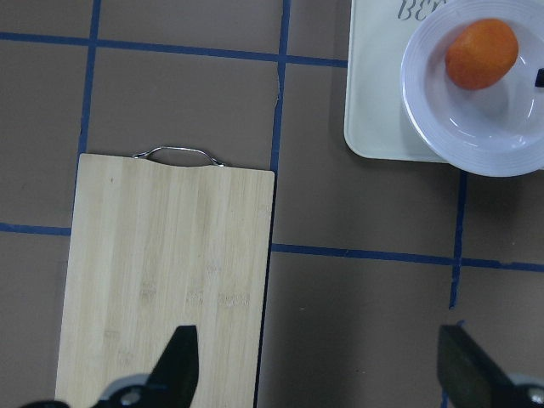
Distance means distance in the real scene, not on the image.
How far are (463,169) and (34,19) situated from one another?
56.1 cm

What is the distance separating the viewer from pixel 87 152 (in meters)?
0.495

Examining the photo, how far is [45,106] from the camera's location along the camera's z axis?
0.496 metres

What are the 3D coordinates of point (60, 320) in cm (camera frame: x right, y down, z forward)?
(-26.6, 14.3, 49.0)

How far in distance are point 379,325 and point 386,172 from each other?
19.2 centimetres

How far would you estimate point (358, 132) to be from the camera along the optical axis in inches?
19.61

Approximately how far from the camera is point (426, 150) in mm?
500

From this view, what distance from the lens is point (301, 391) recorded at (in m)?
0.492

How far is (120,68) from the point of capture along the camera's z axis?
1.634ft

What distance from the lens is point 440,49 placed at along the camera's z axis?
475 millimetres

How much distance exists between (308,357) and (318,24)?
42.2cm

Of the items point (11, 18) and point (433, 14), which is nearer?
point (433, 14)

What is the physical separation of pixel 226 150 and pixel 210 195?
0.063 metres

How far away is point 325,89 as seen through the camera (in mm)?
501

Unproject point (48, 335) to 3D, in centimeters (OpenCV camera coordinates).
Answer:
(-28.1, 16.2, 49.0)

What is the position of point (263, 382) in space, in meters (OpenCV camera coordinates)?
(-0.013, 0.220, 0.492)

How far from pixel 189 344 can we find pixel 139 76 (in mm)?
441

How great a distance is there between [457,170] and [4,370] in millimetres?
624

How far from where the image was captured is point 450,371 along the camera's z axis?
134 millimetres

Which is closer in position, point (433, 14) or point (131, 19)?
point (433, 14)
